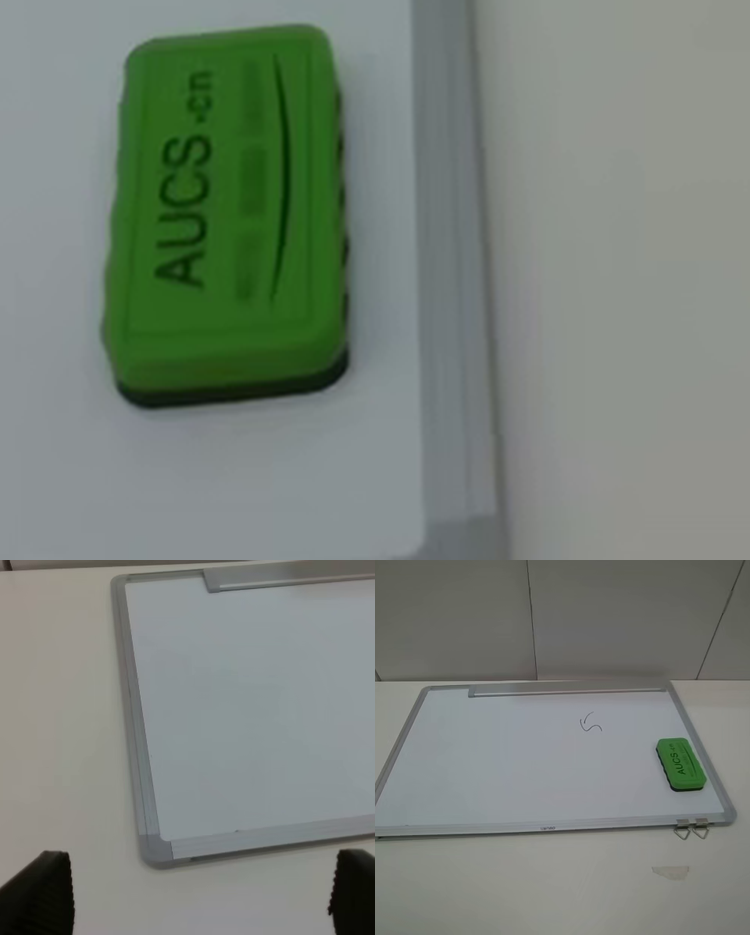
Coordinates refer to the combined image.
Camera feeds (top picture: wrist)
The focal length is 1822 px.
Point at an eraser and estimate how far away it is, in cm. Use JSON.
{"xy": [232, 214], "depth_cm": 45.5}
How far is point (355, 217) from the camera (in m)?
0.483
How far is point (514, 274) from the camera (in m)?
0.471
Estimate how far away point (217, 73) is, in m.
0.491
